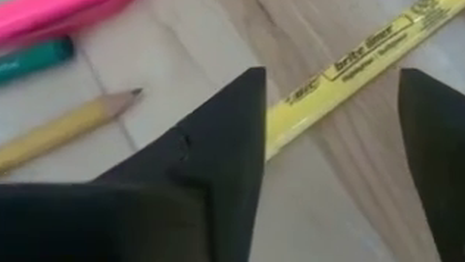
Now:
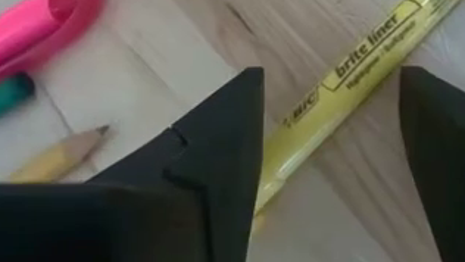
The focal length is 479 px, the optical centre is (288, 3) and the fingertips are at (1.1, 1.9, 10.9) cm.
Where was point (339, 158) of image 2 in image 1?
[333, 133]
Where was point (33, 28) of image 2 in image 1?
out of view
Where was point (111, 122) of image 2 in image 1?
[143, 86]
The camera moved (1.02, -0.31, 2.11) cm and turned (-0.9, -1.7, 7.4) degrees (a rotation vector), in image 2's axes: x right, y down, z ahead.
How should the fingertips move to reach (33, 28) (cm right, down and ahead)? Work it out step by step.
Same point in image 1: out of view, so can't triangulate
Depth ≈ 12.6 cm
Right of the camera = (x − centre x) × depth / focal length = (33 − 288) × 12.6 / 479 = -6.7 cm
Down from the camera = (y − centre y) × depth / focal length = (28 − 3) × 12.6 / 479 = 0.7 cm
Offset = (right, down, depth) − fingertips = (-6.7, 0.7, 12.6) − (1.1, 1.9, 10.9) = (-7.8, -1.2, 1.7) cm
Between the fingers? no
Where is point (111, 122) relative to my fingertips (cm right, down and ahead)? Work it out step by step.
Same point in image 1: (143, 86)
Lens distortion: small
Without the rotation = (143, 86) rotated by (0.9, 1.7, -7.4) degrees = (170, 95)
Shift in x = 170 − 111 = 59 px
Pixels from centre = 170 − 288 = -118 px
Depth = (focal length × move right − pixels from centre × move ahead) / shift = (479 × 1.02 − (-118) × 2.11) / 59 = (488.58 − (-248.98)) / 59 = 737.56 / 59 = 12.5 cm
Right of the camera = (x − centre x) × depth / focal length = (111 − 288) × 12.5 / 479 = -4.6 cm
Down from the camera = (y − centre y) × depth / focal length = (122 − 3) × 12.5 / 479 = 3.1 cm
Offset = (right, down, depth) − fingertips = (-4.6, 3.1, 12.5) − (1.1, 1.9, 10.9) = (-5.7, 1.2, 1.6) cm
Between the fingers? no
